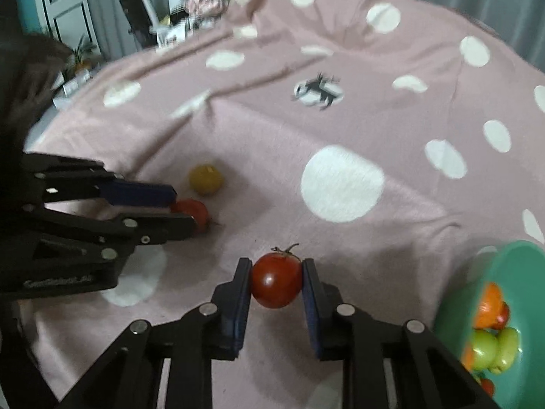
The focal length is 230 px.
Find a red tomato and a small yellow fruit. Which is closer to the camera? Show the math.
Red tomato: at (278, 271), depth ≈ 10.2 cm
Small yellow fruit: at (206, 179), depth ≈ 18.7 cm
Comparison: 10.2 < 18.7
Answer: red tomato
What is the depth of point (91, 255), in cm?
7.0
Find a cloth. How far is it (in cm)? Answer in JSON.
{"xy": [371, 130], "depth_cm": 25.7}
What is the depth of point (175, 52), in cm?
34.7
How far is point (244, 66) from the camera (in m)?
0.328
